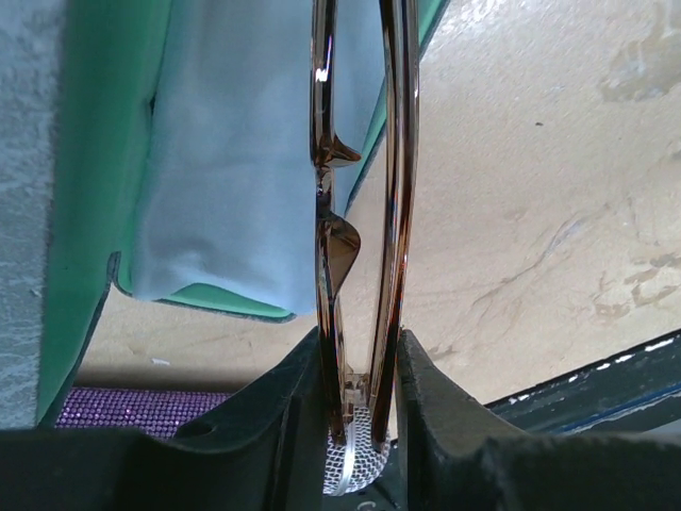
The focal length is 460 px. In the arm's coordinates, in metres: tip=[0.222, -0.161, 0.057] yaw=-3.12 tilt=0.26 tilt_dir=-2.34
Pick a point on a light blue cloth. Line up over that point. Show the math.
Light blue cloth: at (226, 215)
Where the gripper would land: (344, 243)
Offset right in the picture ~ -0.040 m
Offset up in the picture ~ 0.029 m
Picture right, in the arm's axes = (cos(yaw), sin(yaw)) = (cos(-3.12), sin(-3.12)) = (-1.000, -0.022)
Picture up, in the arm's axes = (-sin(yaw), cos(yaw)) = (0.022, -1.000)
Move = offset right * picture right + offset up * picture up = -0.040 * (-1.000, -0.022) + 0.029 * (0.022, -1.000) = (0.041, -0.028) m
New position = tip + move = (0.222, -0.161) + (0.041, -0.028) = (0.263, -0.189) m
Length of the move = sqrt(0.041**2 + (-0.028)**2) = 0.050 m
Already lined up (within 0.02 m)? 0.050 >= 0.02, so no
